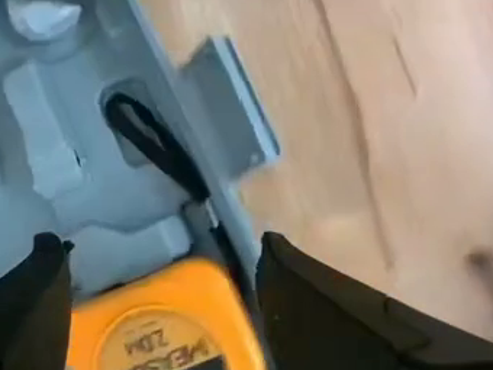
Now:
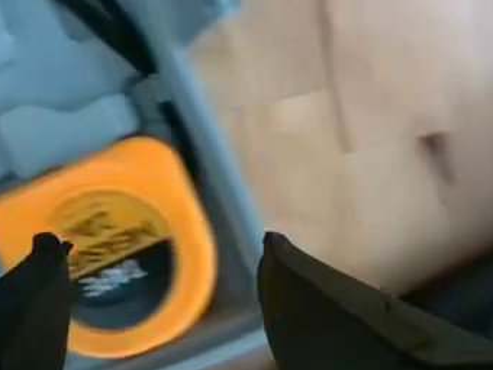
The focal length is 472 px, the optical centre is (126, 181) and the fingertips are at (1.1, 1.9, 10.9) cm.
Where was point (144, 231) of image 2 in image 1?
[197, 348]
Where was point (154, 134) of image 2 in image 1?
[205, 254]
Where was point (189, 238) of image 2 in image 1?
[239, 356]
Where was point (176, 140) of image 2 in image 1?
[226, 260]
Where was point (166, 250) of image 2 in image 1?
[219, 367]
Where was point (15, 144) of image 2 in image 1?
[81, 262]
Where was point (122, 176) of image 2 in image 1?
[176, 295]
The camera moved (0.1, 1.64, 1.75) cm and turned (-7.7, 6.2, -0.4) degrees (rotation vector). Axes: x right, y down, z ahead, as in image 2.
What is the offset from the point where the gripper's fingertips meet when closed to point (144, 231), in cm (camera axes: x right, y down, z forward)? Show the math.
Same point in image 1: (197, 348)
Lens distortion: small
With the camera's turn undone = (197, 348) rotated by (7.7, -6.2, 0.4) degrees = (143, 278)
Parallax in y = 278 - 231 = 47 px
Pixels from centre = 278 - 181 = 97 px
Depth = (focal length * move down - pixels from centre * move ahead) / parallax = (472 * 1.64 - 97 * 1.75) / 47 = (774.08 - 169.75) / 47 = 604.33 / 47 = 12.9 cm
Right of the camera = (x - centre x) * depth / focal length = (144 - 126) * 12.9 / 472 = 0.5 cm
Down from the camera = (y - centre y) * depth / focal length = (231 - 181) * 12.9 / 472 = 1.4 cm
Offset = (right, down, depth) - fingertips = (0.5, 1.4, 12.9) - (1.1, 1.9, 10.9) = (-0.6, -0.5, 2.0) cm
If I closed now, would that point be between the fingertips? no
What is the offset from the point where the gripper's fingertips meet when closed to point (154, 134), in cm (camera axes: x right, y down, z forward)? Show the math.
Same point in image 1: (205, 254)
Lens distortion: small
With the camera's turn undone = (205, 254) rotated by (7.7, -6.2, 0.4) degrees = (152, 190)
Parallax in y = 190 - 134 = 56 px
Pixels from centre = 190 - 181 = 9 px
Depth = (focal length * move down - pixels from centre * move ahead) / parallax = (472 * 1.64 - 9 * 1.75) / 56 = (774.08 - 15.75) / 56 = 758.33 / 56 = 13.5 cm
Right of the camera = (x - centre x) * depth / focal length = (154 - 126) * 13.5 / 472 = 0.8 cm
Down from the camera = (y - centre y) * depth / focal length = (134 - 181) * 13.5 / 472 = -1.3 cm
Offset = (right, down, depth) - fingertips = (0.8, -1.3, 13.5) - (1.1, 1.9, 10.9) = (-0.3, -3.2, 2.6) cm
If I closed now, would that point be between the fingertips? no
